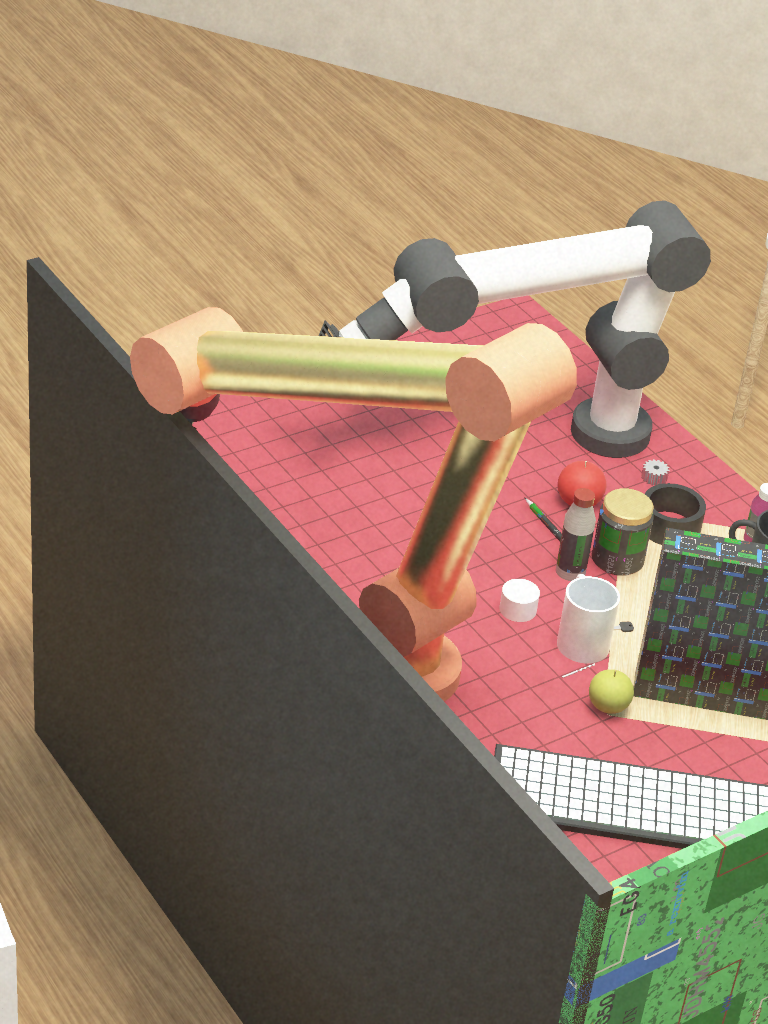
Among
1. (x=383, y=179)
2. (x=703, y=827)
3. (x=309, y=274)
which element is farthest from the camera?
(x=383, y=179)

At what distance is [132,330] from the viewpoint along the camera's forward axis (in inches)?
188.43

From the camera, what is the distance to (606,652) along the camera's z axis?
3111mm

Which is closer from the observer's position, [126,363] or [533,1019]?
[533,1019]

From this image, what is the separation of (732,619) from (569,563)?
34.6 centimetres

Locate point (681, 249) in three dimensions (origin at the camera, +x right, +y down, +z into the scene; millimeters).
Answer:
(441, -389, 3273)

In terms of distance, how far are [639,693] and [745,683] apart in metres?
0.147

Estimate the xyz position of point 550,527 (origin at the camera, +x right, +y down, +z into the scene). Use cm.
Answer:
(25.1, 2.3, 332.3)

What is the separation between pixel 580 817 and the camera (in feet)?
9.331

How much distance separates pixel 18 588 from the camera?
4.094 m

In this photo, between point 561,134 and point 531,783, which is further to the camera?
point 561,134

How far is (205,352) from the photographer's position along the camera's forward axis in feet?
9.364

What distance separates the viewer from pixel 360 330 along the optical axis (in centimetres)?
324.3

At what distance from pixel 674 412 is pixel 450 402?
2131mm

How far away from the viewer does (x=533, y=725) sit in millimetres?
2995

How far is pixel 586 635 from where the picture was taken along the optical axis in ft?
10.076

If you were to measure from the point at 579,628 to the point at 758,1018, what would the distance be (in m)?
0.599
